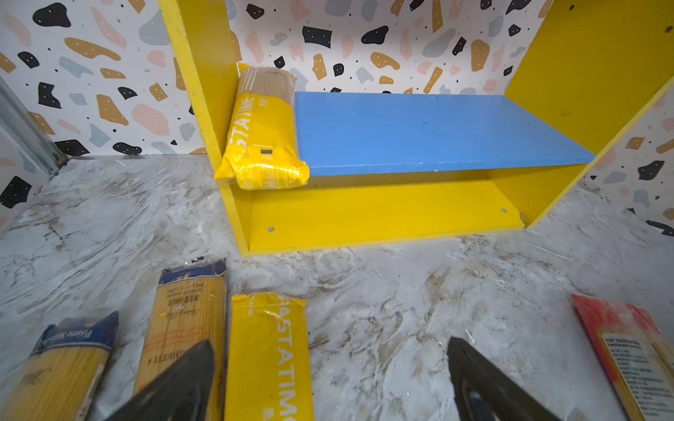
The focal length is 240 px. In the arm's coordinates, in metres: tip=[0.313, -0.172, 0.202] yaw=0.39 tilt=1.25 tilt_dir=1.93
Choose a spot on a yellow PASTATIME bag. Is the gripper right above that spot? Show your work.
Yellow PASTATIME bag: at (270, 369)
Where the gripper would land: below the picture
Offset right in the picture: about -0.044 m
Offset up in the picture: about 0.038 m
Picture right, in the arm's axes = (cos(yaw), sin(yaw)) = (cos(0.39), sin(0.39)) = (0.925, 0.380)
Picture up, in the arm's axes = (-sin(yaw), cos(yaw)) = (-0.380, 0.925)
Move = offset right * picture right + offset up * picture up = -0.044 * (0.925, 0.380) + 0.038 * (-0.380, 0.925) = (-0.055, 0.018) m
Target = tip + move = (0.313, -0.172) + (-0.055, 0.018) = (0.258, -0.154) m
Length of the move = sqrt((-0.055)^2 + 0.018^2) = 0.058 m
Lined up (within 0.02 m)? 0.058 >= 0.02, so no
